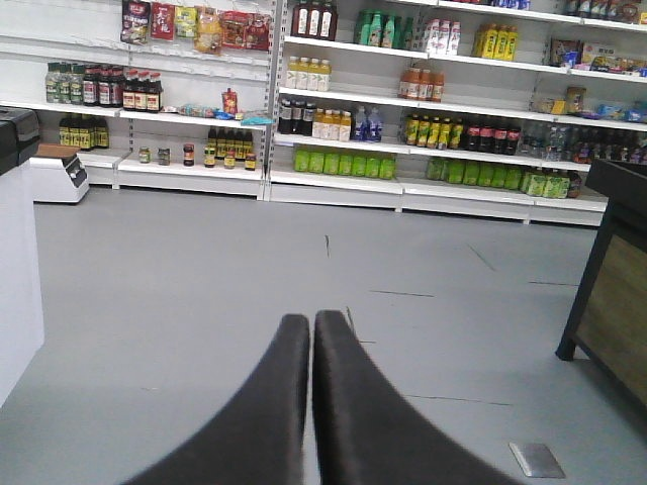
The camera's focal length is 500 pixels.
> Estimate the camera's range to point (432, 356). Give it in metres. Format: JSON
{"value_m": 1.791}
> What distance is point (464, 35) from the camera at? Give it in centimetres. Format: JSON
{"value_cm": 333.0}
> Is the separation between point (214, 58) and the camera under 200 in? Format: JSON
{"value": true}
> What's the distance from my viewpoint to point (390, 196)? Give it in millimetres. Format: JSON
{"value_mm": 3290}
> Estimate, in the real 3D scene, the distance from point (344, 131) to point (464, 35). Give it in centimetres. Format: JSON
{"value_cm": 104.0}
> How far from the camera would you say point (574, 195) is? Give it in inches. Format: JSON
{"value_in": 138.7}
